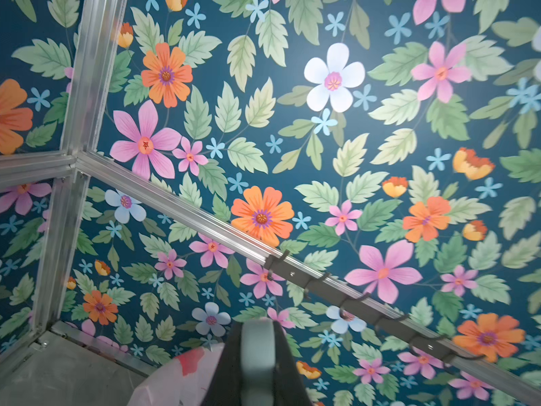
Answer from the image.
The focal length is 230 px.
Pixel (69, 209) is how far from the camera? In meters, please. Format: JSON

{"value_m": 0.419}

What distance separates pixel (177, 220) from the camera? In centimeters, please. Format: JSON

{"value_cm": 40.1}

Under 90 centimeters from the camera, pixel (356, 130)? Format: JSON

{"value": true}

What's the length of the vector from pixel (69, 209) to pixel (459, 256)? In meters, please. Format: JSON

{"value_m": 0.733}

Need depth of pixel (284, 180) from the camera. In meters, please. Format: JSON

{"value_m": 0.402}

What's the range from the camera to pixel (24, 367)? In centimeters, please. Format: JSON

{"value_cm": 41.2}

